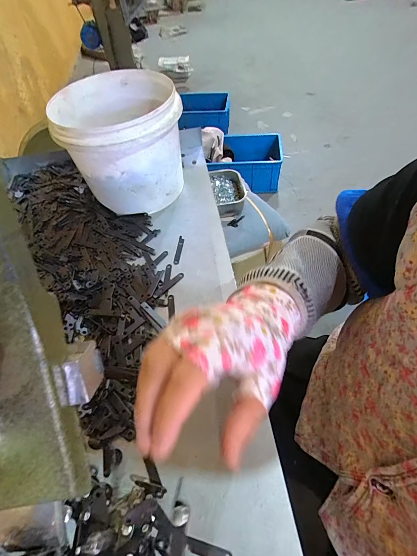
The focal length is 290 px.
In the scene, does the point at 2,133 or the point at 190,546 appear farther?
the point at 2,133

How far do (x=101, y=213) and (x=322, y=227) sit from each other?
350 mm

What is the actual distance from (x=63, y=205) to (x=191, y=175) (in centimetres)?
23.7

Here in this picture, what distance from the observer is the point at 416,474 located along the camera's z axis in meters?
0.200

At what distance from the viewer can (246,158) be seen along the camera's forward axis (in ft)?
5.640

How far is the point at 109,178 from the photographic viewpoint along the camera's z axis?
42.8cm

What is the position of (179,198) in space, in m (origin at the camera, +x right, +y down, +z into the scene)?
(-0.052, -0.142, 0.512)

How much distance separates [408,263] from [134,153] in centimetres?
34.4

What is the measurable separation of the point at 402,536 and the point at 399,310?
0.178 metres

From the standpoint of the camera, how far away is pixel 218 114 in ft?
6.750

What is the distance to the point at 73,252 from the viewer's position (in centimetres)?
43.4

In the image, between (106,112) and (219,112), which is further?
(219,112)

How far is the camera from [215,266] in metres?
0.413

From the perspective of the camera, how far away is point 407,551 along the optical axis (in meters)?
0.220

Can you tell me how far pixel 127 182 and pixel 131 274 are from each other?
0.460 ft

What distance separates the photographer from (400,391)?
215 mm

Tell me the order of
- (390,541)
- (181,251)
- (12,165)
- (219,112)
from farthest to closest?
(219,112), (12,165), (181,251), (390,541)

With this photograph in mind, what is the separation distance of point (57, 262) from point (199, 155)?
342 mm

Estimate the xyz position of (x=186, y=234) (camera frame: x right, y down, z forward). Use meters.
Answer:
(-0.035, -0.068, 0.455)

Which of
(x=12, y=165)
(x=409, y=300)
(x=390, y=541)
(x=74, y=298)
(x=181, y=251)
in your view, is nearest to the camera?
(x=409, y=300)

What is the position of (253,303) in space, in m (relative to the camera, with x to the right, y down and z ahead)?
(0.036, 0.021, 0.234)

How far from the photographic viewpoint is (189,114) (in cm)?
201.7

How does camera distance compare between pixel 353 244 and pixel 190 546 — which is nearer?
pixel 190 546
